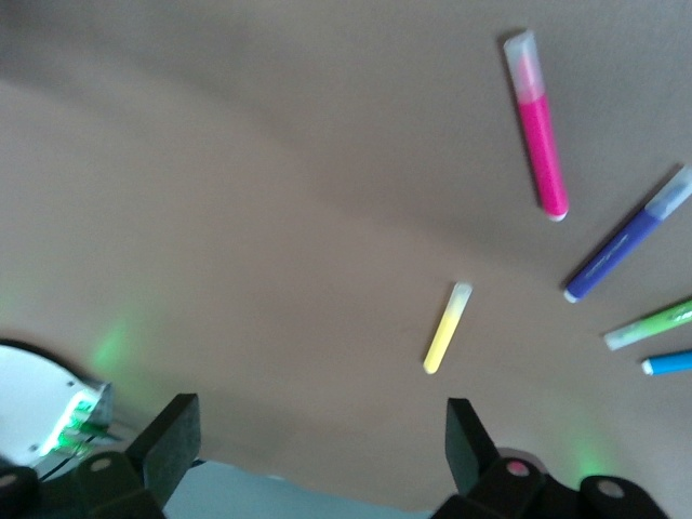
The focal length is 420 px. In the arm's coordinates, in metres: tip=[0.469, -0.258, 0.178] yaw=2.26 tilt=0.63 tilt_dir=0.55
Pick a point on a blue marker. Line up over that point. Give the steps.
Blue marker: pixel (674, 194)
Where the gripper would land: (358, 181)
Gap right in the image ≈ 0.216 m
Gap up in the image ≈ 0.002 m
Image right, in the arm's axes = (cos(yaw), sin(yaw)) = (cos(2.26), sin(2.26)) = (-0.636, 0.772)
Image up, in the arm's axes = (-sin(yaw), cos(yaw)) = (-0.772, -0.636)
Move = gap right × image right + gap up × image up = 0.216 × (-0.636, 0.772) + 0.002 × (-0.772, -0.636) = (-0.139, 0.165) m
Goal = tip + move = (0.469, -0.258) + (-0.139, 0.165) = (0.330, -0.093) m
Length of the move = √((-0.139)² + 0.165²) = 0.216 m
Lined up before moving (within 0.02 m)? 0.216 ≥ 0.02, so no
